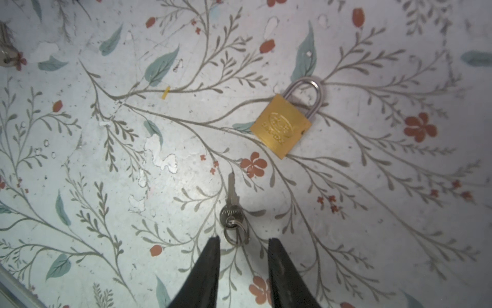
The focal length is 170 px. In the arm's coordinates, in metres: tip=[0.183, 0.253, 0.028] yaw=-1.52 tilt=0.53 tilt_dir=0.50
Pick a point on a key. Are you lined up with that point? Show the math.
Key: pixel (231, 195)
Where the gripper would land: (248, 235)
Gap right in the image ≈ -0.011 m
Gap up in the image ≈ 0.024 m
Image right, in the arm's axes = (cos(yaw), sin(yaw)) = (cos(-1.52), sin(-1.52)) = (0.051, -0.999)
Image up, in the arm's axes = (-sin(yaw), cos(yaw)) = (0.999, 0.051)
Move = gap right * image right + gap up * image up = -0.011 * (0.051, -0.999) + 0.024 * (0.999, 0.051) = (0.023, 0.012) m
Target = tip + move = (0.183, 0.253) + (0.023, 0.012) = (0.206, 0.265) m
Length of the move = sqrt(0.023^2 + 0.012^2) = 0.026 m
Lined up (within 0.02 m)? 0.026 >= 0.02, so no
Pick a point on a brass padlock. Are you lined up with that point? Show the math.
Brass padlock: pixel (280, 125)
Where the gripper would land: (248, 235)
Gap right in the image ≈ 0.020 m
Gap up in the image ≈ 0.063 m
Image right, in the arm's axes = (cos(yaw), sin(yaw)) = (cos(-1.52), sin(-1.52)) = (0.051, -0.999)
Image up, in the arm's axes = (-sin(yaw), cos(yaw)) = (0.999, 0.051)
Move = gap right * image right + gap up * image up = 0.020 * (0.051, -0.999) + 0.063 * (0.999, 0.051) = (0.064, -0.017) m
Target = tip + move = (0.183, 0.253) + (0.064, -0.017) = (0.247, 0.236) m
Length of the move = sqrt(0.064^2 + (-0.017)^2) = 0.066 m
Lined up (within 0.02 m)? 0.066 >= 0.02, so no
